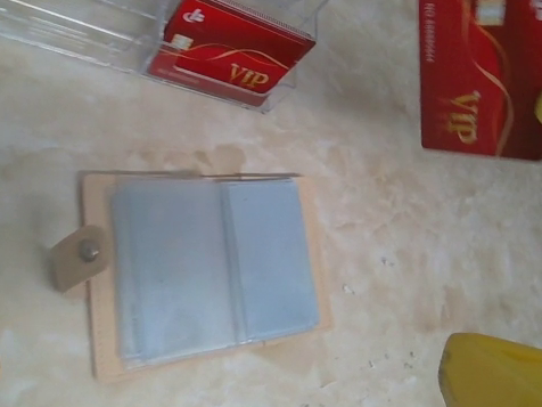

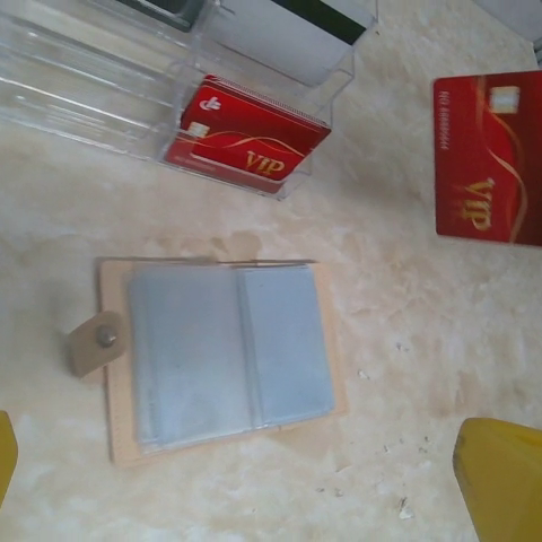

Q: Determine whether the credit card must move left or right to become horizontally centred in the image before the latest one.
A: left
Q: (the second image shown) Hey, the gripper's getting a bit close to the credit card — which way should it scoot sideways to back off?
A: left
